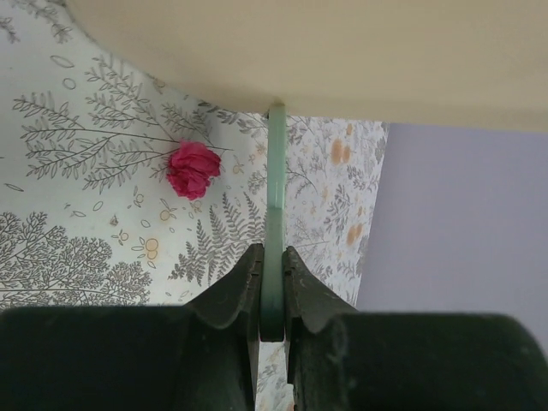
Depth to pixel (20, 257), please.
Roughly 179 mm
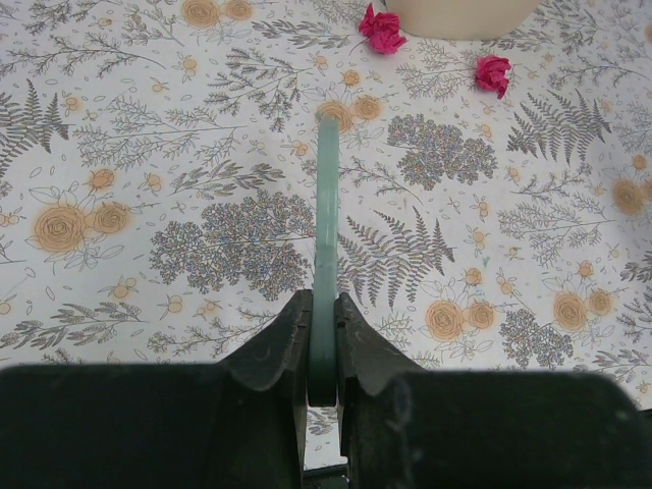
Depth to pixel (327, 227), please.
Roughly 162 mm
